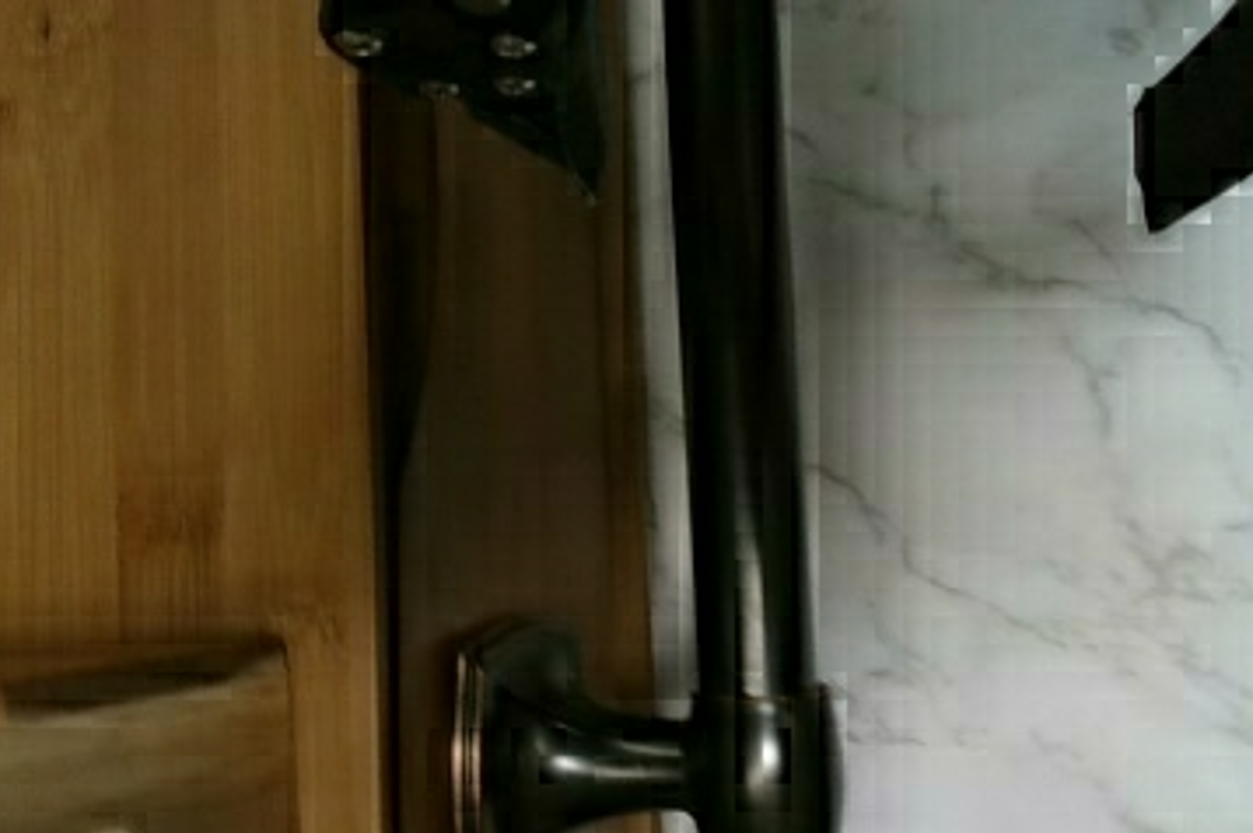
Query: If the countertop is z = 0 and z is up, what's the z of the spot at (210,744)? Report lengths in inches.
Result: Its height is 5.8 in.
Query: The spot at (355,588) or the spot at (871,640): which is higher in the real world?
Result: It's the spot at (355,588).
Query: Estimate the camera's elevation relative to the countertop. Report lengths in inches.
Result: It's 10.6 in up.
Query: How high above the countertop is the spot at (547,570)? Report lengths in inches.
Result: Its height is 2.4 in.
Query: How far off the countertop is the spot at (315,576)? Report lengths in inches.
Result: Its height is 5.1 in.
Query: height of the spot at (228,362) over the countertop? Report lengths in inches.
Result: Its height is 5.1 in.
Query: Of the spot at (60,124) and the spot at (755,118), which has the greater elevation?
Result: It's the spot at (60,124).
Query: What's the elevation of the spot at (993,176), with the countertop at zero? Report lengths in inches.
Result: It's 0.0 in up.
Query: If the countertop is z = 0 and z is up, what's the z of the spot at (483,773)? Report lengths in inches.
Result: It's 4.1 in up.
